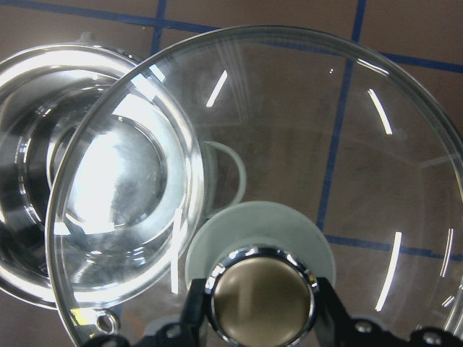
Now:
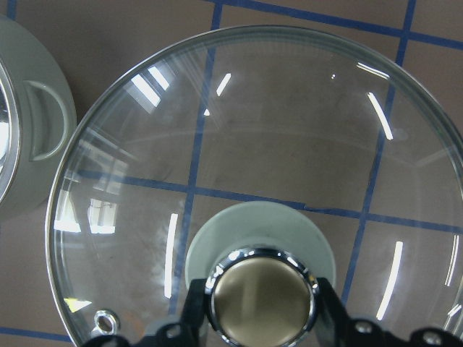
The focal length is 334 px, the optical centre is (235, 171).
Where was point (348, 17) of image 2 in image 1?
out of view
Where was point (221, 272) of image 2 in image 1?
moved
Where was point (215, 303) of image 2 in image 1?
moved
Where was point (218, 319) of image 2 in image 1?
moved
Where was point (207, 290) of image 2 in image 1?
moved
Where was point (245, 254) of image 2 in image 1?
moved
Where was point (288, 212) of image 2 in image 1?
moved
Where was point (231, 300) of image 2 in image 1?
moved
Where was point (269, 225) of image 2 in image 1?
moved
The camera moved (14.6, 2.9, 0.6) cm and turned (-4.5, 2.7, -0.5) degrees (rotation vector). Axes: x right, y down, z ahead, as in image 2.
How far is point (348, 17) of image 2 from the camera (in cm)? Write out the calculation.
Same point in image 1: out of view, so can't triangulate
Depth by eye ~ 41.1 cm
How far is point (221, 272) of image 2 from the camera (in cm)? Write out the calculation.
Same point in image 1: it moved, so can't triangulate
Depth by eye ~ 13.2 cm
